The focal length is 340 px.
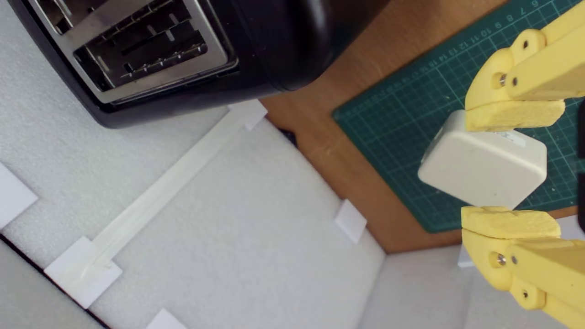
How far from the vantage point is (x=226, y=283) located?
529 mm

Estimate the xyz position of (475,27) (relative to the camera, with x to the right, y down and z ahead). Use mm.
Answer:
(249, -186, 443)

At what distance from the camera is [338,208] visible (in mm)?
750

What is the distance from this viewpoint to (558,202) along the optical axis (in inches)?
20.85

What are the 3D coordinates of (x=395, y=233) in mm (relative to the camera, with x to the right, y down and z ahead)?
(251, 139, 762)

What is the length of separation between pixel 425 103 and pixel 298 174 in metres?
0.275

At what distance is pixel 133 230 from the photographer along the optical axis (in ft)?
1.516

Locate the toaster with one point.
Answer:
(274, 45)

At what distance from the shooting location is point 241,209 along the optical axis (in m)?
0.590

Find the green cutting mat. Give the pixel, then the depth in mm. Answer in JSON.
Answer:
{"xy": [402, 114], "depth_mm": 570}

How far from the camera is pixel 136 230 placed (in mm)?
465

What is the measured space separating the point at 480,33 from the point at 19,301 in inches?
24.19

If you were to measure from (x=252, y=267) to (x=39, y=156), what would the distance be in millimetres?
341

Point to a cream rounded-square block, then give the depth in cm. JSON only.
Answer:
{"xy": [484, 167], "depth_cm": 46.9}

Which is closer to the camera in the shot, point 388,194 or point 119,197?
point 119,197

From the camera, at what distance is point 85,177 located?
44.6 cm

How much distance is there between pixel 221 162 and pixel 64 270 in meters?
0.271

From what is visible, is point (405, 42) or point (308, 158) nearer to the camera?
point (405, 42)

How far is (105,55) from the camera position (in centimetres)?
38.9

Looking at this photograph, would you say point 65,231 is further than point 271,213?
No
